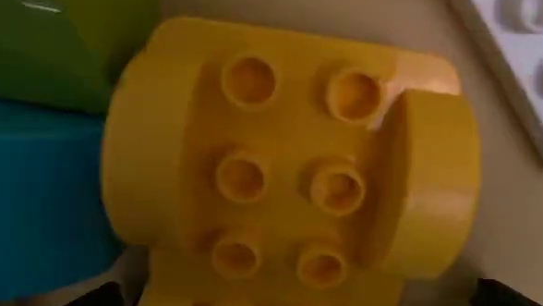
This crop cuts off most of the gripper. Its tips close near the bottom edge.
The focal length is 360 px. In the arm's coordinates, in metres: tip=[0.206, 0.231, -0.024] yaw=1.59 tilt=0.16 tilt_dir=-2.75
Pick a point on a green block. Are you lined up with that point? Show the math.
Green block: at (78, 39)
Spot straight below the gripper: (300, 301)
Gap right in the picture: about -0.029 m
Gap up in the picture: about 0.065 m
Picture right, in the arm's axes = (cos(yaw), sin(yaw)) = (cos(1.59), sin(1.59)) = (-0.019, 1.000)
Picture up, in the arm's axes = (-sin(yaw), cos(yaw)) = (-1.000, -0.019)
Move = gap right * picture right + gap up * picture up = -0.029 * (-0.019, 1.000) + 0.065 * (-1.000, -0.019) = (-0.064, -0.030) m
New position = tip + move = (0.206, 0.231) + (-0.064, -0.030) = (0.142, 0.201) m
Distance to move = sqrt((-0.064)^2 + (-0.030)^2) = 0.071 m
Lined up (within 0.02 m)? 0.071 >= 0.02, so no
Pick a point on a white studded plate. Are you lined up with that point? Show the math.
White studded plate: at (540, 66)
Spot straight below the gripper: (300, 301)
Gap right in the picture: about 0.047 m
Gap up in the picture: about 0.060 m
Picture right, in the arm's axes = (cos(yaw), sin(yaw)) = (cos(1.59), sin(1.59)) = (-0.019, 1.000)
Picture up, in the arm's axes = (-sin(yaw), cos(yaw)) = (-1.000, -0.019)
Move = gap right * picture right + gap up * picture up = 0.047 * (-0.019, 1.000) + 0.060 * (-1.000, -0.019) = (-0.061, 0.046) m
New position = tip + move = (0.206, 0.231) + (-0.061, 0.046) = (0.145, 0.277) m
Distance to move = sqrt((-0.061)^2 + 0.046^2) = 0.076 m
Lined up (within 0.02 m)? 0.076 >= 0.02, so no
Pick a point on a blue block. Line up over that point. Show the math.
Blue block: at (51, 204)
Spot straight below the gripper: (300, 301)
Gap right in the picture: about -0.040 m
Gap up in the picture: about 0.038 m
Picture right, in the arm's axes = (cos(yaw), sin(yaw)) = (cos(1.59), sin(1.59)) = (-0.019, 1.000)
Picture up, in the arm's axes = (-sin(yaw), cos(yaw)) = (-1.000, -0.019)
Move = gap right * picture right + gap up * picture up = -0.040 * (-0.019, 1.000) + 0.038 * (-1.000, -0.019) = (-0.037, -0.041) m
New position = tip + move = (0.206, 0.231) + (-0.037, -0.041) = (0.169, 0.190) m
Distance to move = sqrt((-0.037)^2 + (-0.041)^2) = 0.055 m
Lined up before the move (within 0.02 m)? 0.055 >= 0.02, so no
